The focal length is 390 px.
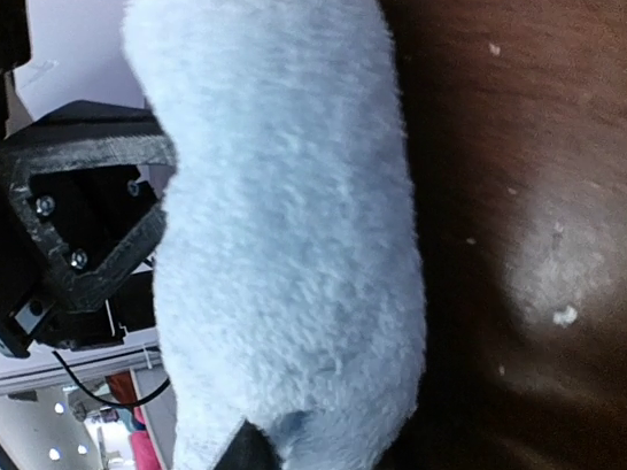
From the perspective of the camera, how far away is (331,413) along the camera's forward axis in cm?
6.2

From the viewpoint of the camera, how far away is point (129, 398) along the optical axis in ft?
2.060

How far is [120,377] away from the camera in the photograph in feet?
2.085

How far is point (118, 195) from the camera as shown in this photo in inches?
5.04

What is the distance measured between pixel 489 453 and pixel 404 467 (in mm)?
22

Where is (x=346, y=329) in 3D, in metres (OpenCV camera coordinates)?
(0.005, 0.014, 0.059)

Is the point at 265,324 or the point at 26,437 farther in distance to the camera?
the point at 26,437

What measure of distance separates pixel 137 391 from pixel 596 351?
0.702 metres

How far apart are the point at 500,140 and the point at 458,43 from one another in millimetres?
20

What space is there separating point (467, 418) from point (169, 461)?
0.582 meters

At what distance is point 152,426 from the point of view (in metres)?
0.536

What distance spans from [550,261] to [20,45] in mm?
173

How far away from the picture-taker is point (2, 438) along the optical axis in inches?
94.91

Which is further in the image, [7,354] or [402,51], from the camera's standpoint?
[7,354]

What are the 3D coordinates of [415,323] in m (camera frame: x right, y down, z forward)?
(0.017, 0.015, 0.063)

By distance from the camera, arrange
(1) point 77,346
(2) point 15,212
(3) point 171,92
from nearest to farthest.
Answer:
(3) point 171,92
(2) point 15,212
(1) point 77,346

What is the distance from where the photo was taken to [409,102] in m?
0.076

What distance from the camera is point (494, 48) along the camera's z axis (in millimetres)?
56

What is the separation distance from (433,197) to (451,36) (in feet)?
0.106

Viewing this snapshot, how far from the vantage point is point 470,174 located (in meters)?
0.067

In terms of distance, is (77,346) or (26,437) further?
(26,437)

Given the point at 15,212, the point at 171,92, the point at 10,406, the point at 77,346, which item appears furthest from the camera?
the point at 10,406

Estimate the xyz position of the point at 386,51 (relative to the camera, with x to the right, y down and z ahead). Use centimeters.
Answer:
(1.2, -3.1, 6.0)
